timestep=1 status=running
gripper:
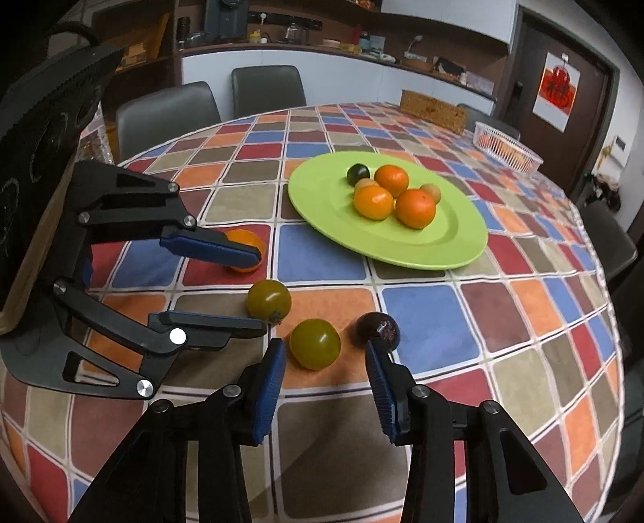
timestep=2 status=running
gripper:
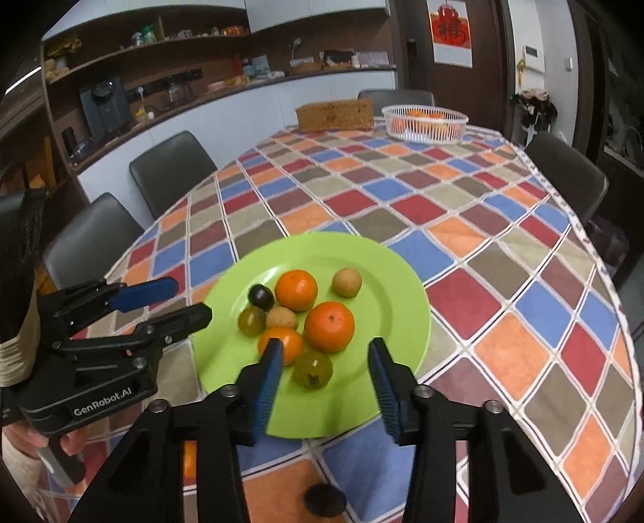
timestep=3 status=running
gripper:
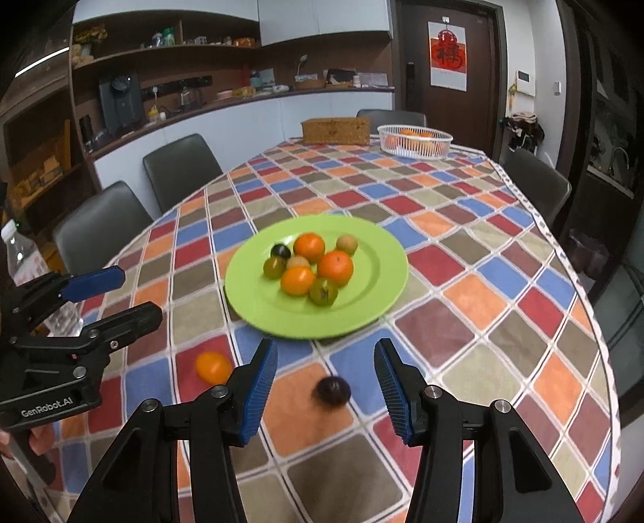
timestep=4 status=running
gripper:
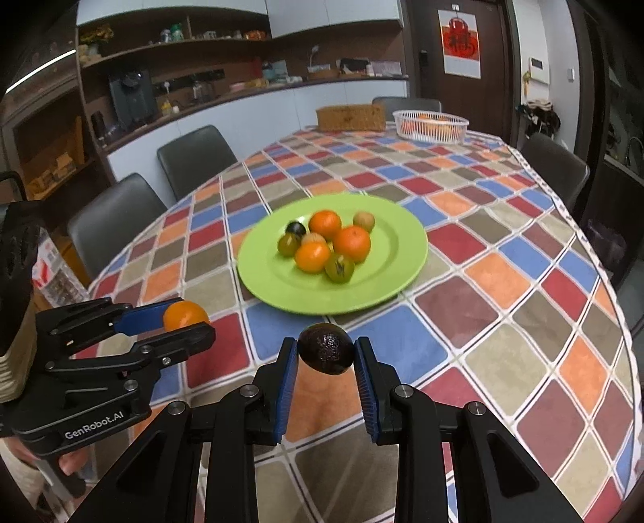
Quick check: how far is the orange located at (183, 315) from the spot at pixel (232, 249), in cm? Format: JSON {"result_cm": 20.5}
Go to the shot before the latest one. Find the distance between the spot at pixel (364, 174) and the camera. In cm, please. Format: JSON {"result_cm": 55.7}
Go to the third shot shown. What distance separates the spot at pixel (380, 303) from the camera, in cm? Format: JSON {"result_cm": 23.8}
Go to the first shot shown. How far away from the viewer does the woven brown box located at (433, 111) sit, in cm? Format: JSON {"result_cm": 67.0}
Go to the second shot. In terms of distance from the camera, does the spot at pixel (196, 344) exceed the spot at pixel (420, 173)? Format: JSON {"result": false}
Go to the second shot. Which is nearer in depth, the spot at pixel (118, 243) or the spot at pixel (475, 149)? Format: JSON {"result": "spot at pixel (475, 149)"}
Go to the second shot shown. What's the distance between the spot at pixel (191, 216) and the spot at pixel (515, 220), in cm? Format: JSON {"result_cm": 58.2}
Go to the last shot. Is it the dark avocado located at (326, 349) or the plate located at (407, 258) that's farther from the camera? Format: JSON {"result": "plate"}
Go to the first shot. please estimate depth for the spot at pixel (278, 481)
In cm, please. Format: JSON {"result_cm": 9.2}
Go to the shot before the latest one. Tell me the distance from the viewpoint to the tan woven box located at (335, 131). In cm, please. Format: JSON {"result_cm": 80.0}
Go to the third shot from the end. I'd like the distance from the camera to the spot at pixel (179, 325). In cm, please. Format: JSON {"result_cm": 12.3}
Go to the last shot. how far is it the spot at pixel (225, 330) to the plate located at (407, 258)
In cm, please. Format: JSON {"result_cm": 19.6}
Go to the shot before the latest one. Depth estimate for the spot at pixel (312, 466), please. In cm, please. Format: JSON {"result_cm": 14.6}
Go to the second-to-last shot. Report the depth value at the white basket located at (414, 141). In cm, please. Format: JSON {"result_cm": 65.8}
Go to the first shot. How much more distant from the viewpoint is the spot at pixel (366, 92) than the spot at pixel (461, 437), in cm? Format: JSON {"result_cm": 136.7}
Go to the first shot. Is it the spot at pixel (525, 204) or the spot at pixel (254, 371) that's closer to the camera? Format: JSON {"result": "spot at pixel (254, 371)"}
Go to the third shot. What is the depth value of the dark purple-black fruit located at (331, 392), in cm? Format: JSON {"result_cm": 17.4}
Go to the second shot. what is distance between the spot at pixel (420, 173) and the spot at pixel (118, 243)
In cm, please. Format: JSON {"result_cm": 88.7}
